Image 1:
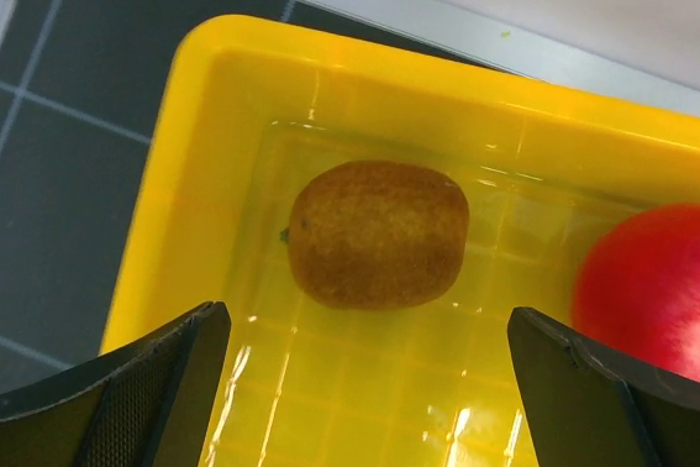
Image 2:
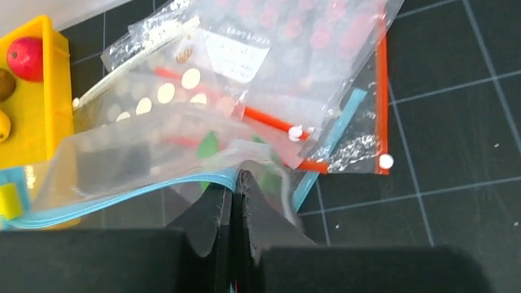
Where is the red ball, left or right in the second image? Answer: left
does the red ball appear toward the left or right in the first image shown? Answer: right
